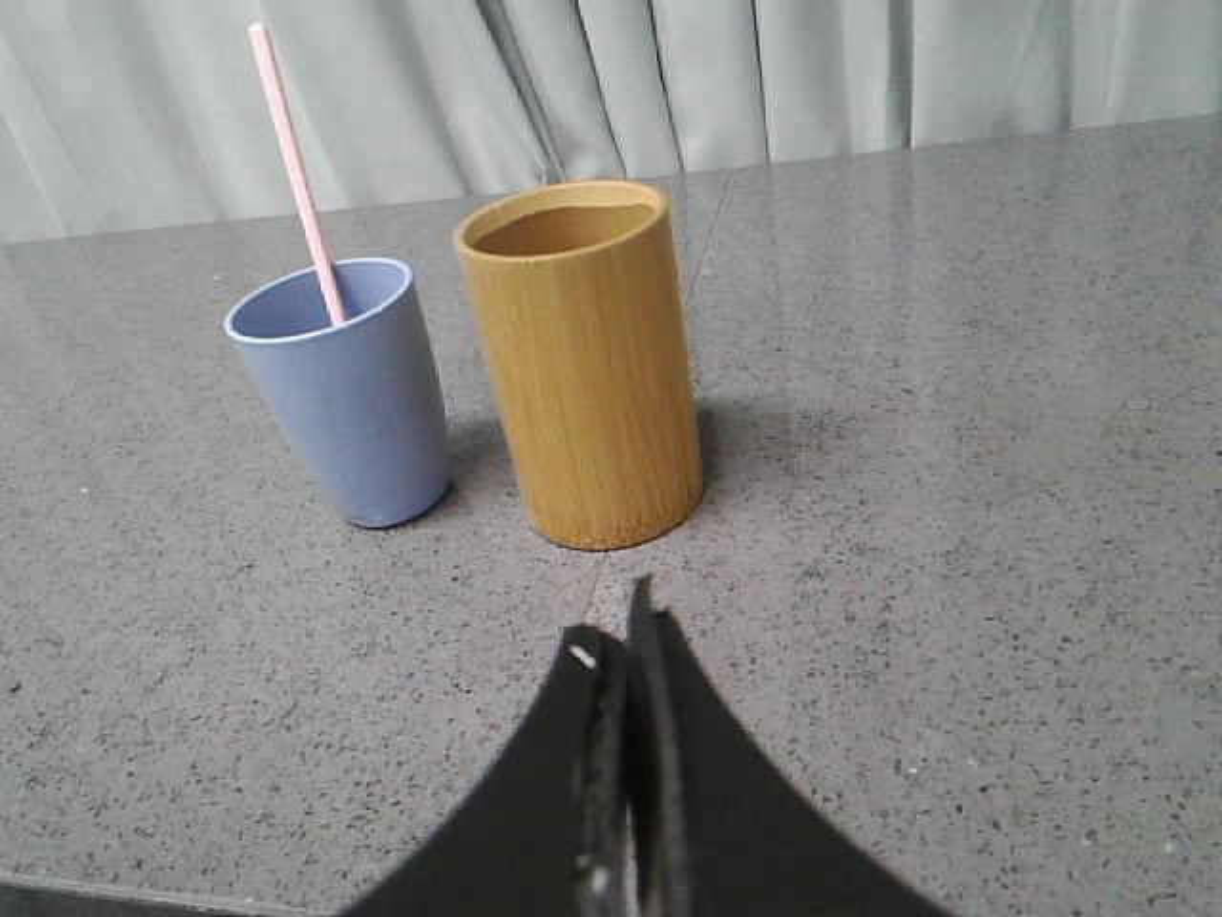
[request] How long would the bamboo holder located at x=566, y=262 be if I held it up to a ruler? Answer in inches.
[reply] ~5.9 in
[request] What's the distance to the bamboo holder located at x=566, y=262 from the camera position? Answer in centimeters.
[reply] ~31.9 cm
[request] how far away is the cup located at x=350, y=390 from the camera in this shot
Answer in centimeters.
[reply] ~37.9 cm
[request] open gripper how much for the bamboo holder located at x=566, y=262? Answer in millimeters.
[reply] ~75 mm
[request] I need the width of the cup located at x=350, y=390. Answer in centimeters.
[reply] ~6.8 cm
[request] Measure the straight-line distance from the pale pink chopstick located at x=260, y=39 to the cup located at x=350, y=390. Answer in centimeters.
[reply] ~13.7 cm
